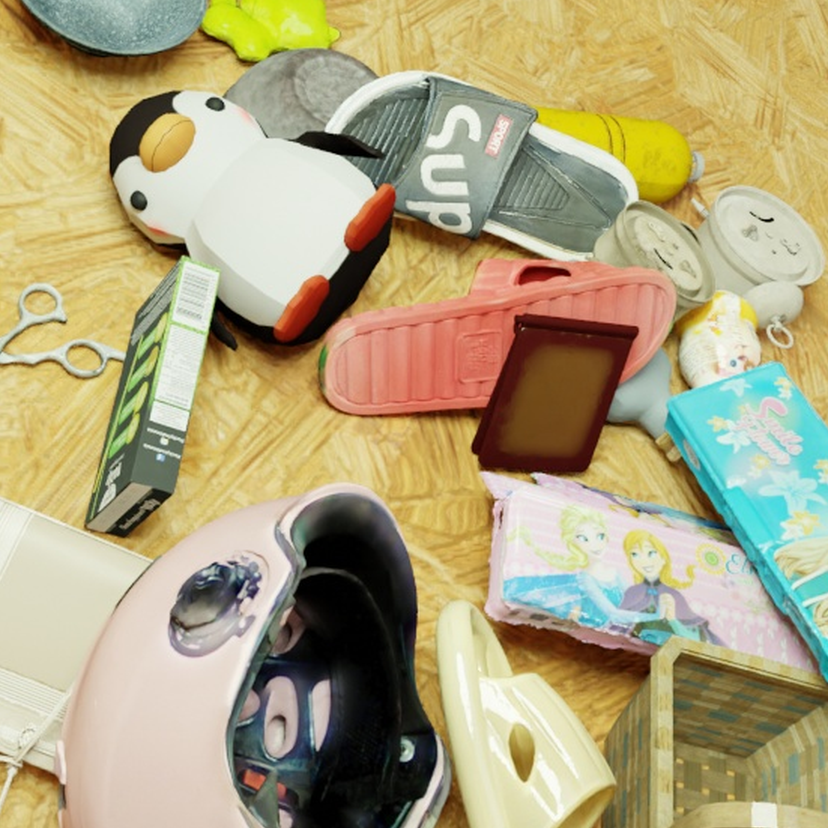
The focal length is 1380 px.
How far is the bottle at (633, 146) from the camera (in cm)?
110.3
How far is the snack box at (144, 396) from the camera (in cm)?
81.1
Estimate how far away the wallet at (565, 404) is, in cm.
92.8
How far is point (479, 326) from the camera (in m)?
0.906
